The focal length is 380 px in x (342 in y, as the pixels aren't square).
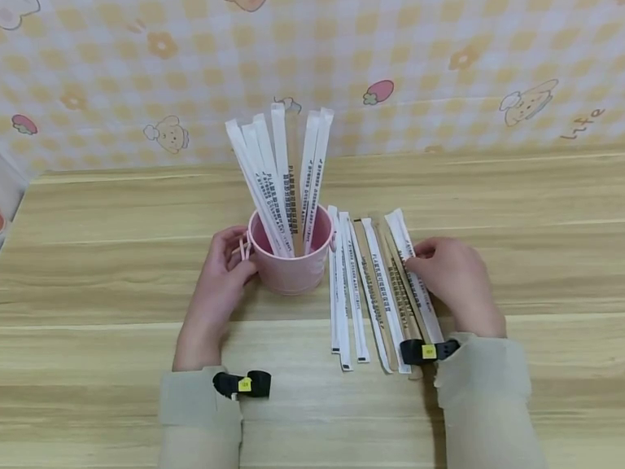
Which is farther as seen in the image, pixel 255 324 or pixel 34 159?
pixel 34 159

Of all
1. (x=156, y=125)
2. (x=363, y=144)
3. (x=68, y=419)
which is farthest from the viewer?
(x=363, y=144)

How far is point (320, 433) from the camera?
1.296ft

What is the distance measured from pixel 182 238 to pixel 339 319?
0.836ft

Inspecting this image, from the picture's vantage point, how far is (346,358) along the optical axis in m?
0.443

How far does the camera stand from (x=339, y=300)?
0.486m

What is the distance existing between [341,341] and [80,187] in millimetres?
484

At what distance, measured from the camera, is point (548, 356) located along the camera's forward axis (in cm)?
46.7

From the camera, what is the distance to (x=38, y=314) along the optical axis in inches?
17.74

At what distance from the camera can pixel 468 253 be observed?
443 millimetres

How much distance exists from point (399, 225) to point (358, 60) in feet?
0.786

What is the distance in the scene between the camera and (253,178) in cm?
41.1

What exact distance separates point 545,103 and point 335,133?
0.946 ft

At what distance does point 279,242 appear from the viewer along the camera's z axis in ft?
1.473

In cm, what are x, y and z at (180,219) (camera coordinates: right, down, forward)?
(-19.8, -2.6, 55.3)

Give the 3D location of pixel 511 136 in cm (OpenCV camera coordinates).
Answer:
(29.8, -16.4, 63.8)

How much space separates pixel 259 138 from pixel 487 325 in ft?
1.002

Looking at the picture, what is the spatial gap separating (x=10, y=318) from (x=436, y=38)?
0.662 m

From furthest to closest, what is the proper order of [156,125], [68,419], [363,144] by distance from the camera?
[363,144], [156,125], [68,419]

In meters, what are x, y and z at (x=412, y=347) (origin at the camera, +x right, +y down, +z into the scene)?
(0.109, 0.138, 0.433)

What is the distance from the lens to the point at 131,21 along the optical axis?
15.87 inches

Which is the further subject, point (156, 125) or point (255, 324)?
point (156, 125)

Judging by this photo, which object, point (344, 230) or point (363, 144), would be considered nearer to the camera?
point (344, 230)
